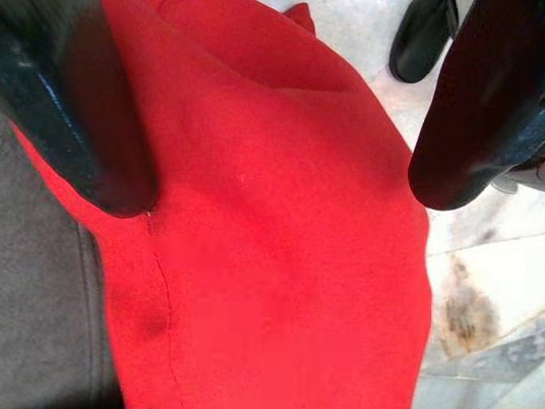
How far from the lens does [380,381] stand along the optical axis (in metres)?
0.13

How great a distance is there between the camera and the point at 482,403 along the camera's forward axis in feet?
2.92

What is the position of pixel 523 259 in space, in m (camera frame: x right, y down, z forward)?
(0.470, 0.104, 0.760)

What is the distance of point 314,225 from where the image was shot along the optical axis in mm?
102

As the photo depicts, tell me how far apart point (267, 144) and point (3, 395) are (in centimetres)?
18.5

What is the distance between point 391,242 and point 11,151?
0.15 metres

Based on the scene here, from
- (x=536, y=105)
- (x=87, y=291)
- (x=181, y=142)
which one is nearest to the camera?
(x=536, y=105)

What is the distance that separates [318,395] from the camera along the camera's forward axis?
0.390 feet

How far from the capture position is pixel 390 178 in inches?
4.38

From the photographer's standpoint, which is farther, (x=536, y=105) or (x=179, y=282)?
(x=179, y=282)

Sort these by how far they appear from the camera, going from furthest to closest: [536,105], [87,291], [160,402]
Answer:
[87,291]
[160,402]
[536,105]

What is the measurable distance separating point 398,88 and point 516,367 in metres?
0.68

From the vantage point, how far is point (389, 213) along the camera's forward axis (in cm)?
11.1

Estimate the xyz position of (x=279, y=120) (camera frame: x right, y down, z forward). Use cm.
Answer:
(0.2, -2.0, 9.7)

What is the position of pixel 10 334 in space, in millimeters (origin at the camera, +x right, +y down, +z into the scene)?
(-118, 58, 177)

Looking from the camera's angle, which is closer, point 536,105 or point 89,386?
point 536,105

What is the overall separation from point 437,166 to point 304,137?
3.1 centimetres

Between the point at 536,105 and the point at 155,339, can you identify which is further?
the point at 155,339

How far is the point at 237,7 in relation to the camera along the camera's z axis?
0.417 feet

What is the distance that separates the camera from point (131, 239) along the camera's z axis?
0.10 meters

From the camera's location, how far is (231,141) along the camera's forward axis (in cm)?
9.3

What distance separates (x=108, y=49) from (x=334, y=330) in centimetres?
8.9
